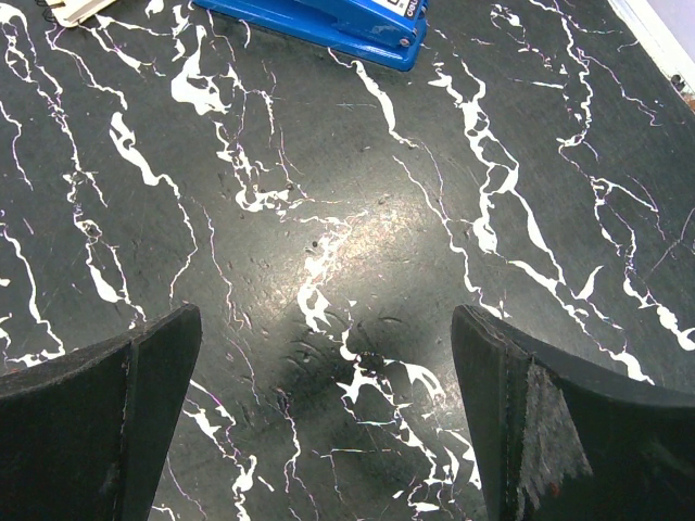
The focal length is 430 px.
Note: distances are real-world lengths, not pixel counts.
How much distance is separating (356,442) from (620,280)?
0.174 meters

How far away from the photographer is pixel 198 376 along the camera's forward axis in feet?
0.802

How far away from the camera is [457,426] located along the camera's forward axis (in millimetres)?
237

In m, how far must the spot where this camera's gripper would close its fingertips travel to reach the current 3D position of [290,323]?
0.100

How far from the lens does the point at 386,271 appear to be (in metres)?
0.245

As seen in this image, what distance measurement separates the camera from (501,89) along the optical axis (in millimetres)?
250

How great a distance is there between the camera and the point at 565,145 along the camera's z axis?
24.6 cm

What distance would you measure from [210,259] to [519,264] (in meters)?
0.178

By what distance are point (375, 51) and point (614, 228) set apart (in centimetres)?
17.1

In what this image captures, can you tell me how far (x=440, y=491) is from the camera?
0.234 m

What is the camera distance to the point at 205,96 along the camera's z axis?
0.844 feet

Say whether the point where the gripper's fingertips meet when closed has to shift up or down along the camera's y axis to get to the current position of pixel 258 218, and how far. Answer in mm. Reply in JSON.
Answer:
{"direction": "up", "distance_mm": 44}

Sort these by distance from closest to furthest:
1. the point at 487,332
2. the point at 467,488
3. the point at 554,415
the point at 554,415, the point at 487,332, the point at 467,488

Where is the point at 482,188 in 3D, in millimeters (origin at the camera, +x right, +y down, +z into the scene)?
(78, -44, 246)

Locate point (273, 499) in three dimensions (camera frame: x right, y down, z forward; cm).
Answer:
(-4.2, 13.2, 23.8)

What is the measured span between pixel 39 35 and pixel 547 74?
0.313 m

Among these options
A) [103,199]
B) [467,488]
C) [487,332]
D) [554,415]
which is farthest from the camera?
[103,199]

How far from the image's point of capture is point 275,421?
0.241 metres

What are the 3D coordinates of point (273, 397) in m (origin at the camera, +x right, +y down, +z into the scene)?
(-0.043, 0.076, 0.242)

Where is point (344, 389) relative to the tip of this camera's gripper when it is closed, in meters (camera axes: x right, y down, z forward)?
(0.006, 0.053, 0.091)

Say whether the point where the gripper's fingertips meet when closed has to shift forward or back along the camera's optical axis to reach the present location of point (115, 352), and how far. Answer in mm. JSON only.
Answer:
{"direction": "back", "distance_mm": 54}

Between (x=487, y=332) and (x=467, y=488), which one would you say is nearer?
(x=487, y=332)

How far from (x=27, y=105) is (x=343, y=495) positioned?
11.85 inches

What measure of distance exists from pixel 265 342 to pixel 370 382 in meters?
0.064

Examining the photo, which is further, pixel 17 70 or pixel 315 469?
pixel 17 70

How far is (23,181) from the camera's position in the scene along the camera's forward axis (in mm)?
258

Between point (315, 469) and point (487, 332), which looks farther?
point (315, 469)
